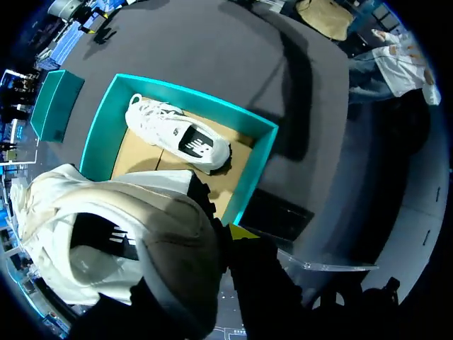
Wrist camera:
[request] Any idea how wide the white shoe at column 159, row 123 is?
[reply] Close to 7.3 cm.
[request] How far does the camera sit from the white shoe at column 159, row 123?
[reply] The white shoe at column 159, row 123 sits about 27.6 cm away.
[request] What's the camera's distance to the insole at column 195, row 144?
[reply] Roughly 32.2 cm.
